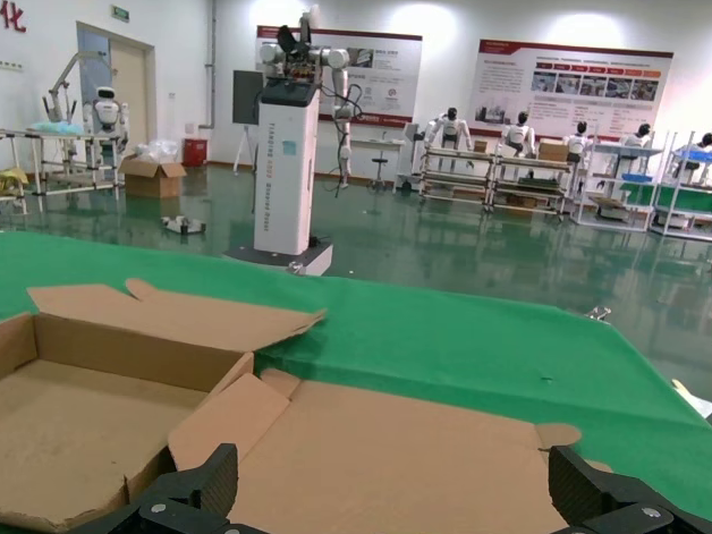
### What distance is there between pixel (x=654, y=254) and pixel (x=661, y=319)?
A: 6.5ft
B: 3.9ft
A

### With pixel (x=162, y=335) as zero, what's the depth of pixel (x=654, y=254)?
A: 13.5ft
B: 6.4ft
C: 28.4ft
A

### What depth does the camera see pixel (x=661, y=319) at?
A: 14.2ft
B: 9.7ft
B

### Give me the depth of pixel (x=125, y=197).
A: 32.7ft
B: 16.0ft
B

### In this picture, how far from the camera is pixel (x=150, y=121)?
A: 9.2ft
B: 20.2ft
B

